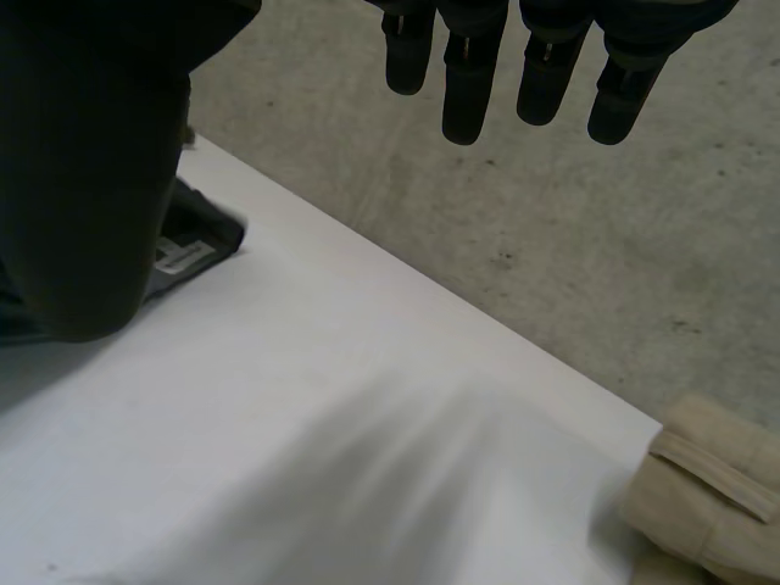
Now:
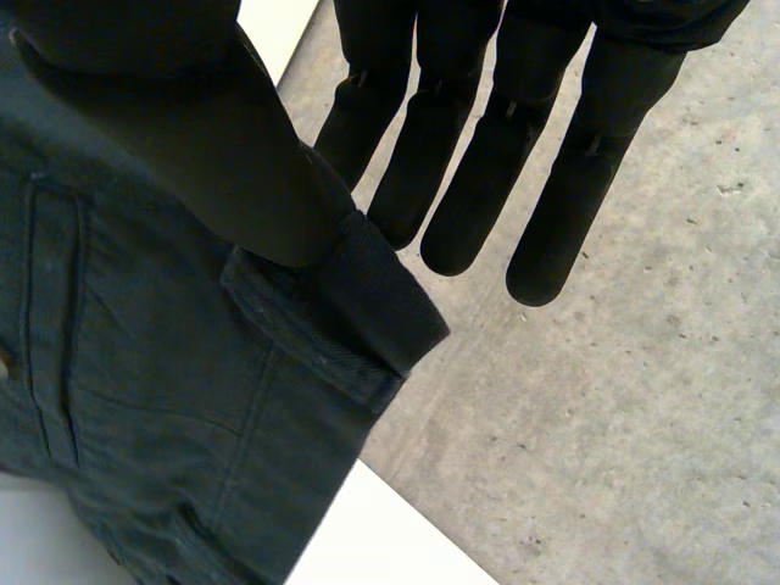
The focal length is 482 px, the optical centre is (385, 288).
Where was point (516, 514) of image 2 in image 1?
[485, 233]
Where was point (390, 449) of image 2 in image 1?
[353, 193]
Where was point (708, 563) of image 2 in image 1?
[677, 240]
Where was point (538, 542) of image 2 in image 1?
[508, 257]
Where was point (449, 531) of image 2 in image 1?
[418, 265]
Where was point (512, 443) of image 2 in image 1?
[480, 160]
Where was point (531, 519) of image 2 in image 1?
[501, 235]
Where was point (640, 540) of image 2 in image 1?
[611, 233]
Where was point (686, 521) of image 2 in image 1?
[659, 203]
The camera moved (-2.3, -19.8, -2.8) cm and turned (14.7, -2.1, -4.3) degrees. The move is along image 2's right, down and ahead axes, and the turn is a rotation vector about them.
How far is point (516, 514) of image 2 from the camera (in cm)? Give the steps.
In image 1: (485, 233)
Lens distortion: small
Corrected for the turn = (485, 233) rotated by (-14.7, 2.1, 4.3) degrees = (504, 366)
Shift in y = 366 − 514 = -148 px
Pixels from centre = 366 − 288 = 78 px
Depth = (focal length × move down − pixels from centre × move ahead) / shift = (482 × (-19.8) − 78 × (-2.8)) / (-148) = (-9543.6 − (-218.4)) / (-148) = -9325.2 / (-148) = 63.0 cm
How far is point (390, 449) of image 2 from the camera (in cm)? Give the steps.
In image 1: (353, 193)
Lens distortion: small
Corrected for the turn = (353, 193) rotated by (-14.7, 2.1, 4.3) degrees = (374, 316)
Shift in y = 316 − 449 = -133 px
Pixels from centre = 316 − 288 = 28 px
Depth = (focal length × move down − pixels from centre × move ahead) / shift = (482 × (-19.8) − 28 × (-2.8)) / (-133) = (-9543.6 − (-78.4)) / (-133) = -9465.2 / (-133) = 71.2 cm
